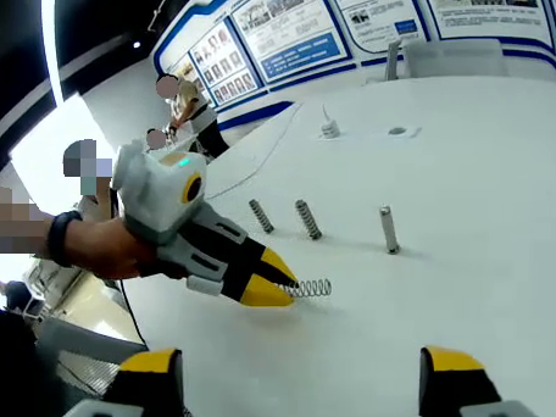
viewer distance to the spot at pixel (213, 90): 3.6 meters
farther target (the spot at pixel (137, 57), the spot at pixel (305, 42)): The spot at pixel (137, 57)
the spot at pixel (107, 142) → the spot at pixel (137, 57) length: 1.8 meters
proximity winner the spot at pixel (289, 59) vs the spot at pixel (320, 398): The spot at pixel (320, 398)
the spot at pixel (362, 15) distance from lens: 1.6 meters
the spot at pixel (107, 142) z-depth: 3.8 meters
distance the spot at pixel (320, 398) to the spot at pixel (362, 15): 2.4 meters
